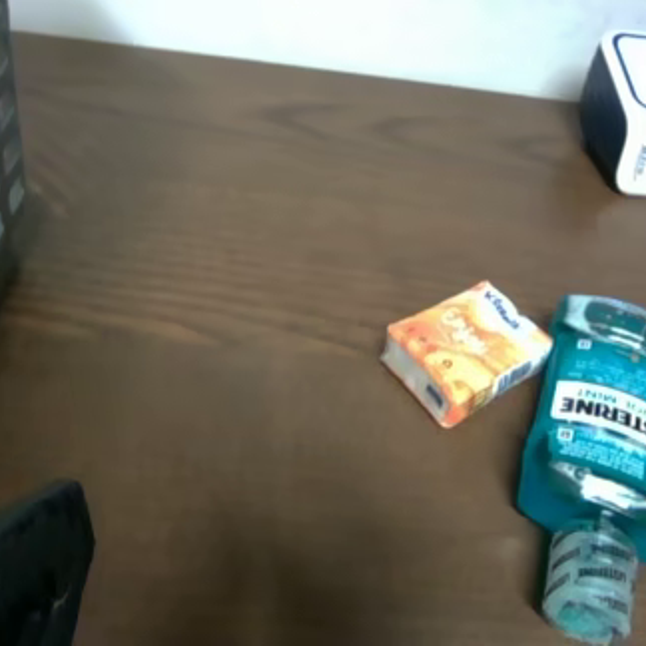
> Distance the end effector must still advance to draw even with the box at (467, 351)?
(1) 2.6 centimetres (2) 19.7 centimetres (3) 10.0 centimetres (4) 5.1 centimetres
2
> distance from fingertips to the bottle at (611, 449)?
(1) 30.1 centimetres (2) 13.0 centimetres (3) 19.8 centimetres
3
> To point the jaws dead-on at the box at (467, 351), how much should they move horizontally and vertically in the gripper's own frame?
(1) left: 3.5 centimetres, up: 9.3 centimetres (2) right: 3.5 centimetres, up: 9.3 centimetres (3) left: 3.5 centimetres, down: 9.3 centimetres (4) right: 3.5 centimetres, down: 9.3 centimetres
4
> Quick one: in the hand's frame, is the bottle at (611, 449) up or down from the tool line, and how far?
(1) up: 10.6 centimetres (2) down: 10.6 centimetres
2
